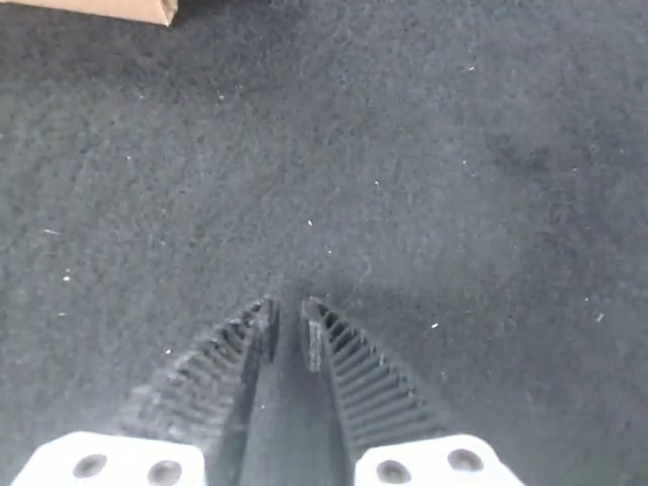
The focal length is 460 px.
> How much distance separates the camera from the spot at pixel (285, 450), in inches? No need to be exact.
Looks like 5 in.
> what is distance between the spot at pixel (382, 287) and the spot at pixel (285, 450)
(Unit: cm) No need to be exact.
About 5 cm apart.
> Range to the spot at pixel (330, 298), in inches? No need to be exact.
Depth: 5 in.
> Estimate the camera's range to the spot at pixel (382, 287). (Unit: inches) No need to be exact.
Maybe 6 in.
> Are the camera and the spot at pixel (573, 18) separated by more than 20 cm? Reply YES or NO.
NO
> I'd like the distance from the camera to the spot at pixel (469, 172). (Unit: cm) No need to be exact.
15 cm or so.
